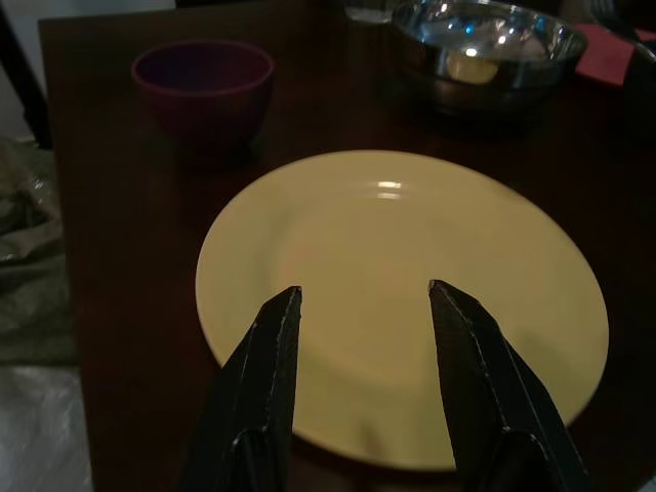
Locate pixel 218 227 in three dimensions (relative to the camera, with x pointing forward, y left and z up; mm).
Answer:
(242, 66, 10)

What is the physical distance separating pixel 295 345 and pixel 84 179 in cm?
27.7

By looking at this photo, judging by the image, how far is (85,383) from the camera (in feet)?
0.654

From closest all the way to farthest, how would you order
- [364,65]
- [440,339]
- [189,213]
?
[440,339], [189,213], [364,65]

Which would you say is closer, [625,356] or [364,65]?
[625,356]

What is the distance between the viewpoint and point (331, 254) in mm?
251

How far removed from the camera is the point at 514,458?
0.068 m

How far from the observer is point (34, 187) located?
0.732m

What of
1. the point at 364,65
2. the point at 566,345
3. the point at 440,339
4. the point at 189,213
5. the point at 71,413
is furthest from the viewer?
the point at 71,413

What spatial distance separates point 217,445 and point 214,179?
0.852 ft

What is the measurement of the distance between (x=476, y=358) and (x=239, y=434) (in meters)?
0.043

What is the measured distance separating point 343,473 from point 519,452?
10.8 centimetres

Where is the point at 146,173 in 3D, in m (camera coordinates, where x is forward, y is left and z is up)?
(0.307, 0.137, 0.052)

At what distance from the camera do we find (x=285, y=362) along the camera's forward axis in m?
0.080

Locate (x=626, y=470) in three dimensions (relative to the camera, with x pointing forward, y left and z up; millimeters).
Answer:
(176, -123, -95)

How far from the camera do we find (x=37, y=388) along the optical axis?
1.995 ft

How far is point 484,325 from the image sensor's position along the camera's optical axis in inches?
3.23

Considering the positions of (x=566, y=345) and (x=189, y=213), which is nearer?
(x=566, y=345)

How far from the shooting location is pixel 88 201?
28.5cm

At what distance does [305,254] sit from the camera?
24.8cm

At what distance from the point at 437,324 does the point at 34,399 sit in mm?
689

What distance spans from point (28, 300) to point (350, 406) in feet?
2.124
